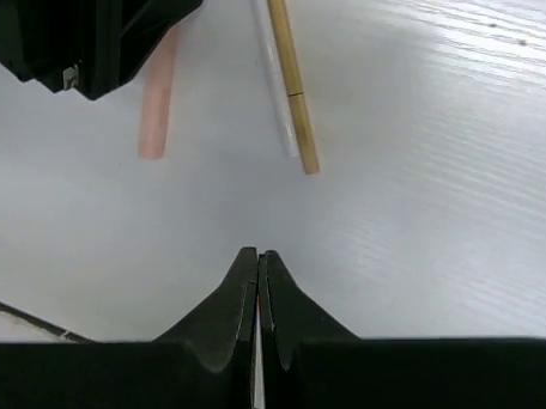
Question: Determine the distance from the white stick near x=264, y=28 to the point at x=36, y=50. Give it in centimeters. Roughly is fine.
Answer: 11

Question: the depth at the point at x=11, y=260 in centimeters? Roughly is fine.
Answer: 30

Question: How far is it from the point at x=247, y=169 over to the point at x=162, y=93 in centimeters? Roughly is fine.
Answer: 6

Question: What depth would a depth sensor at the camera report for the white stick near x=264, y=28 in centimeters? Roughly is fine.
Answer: 22

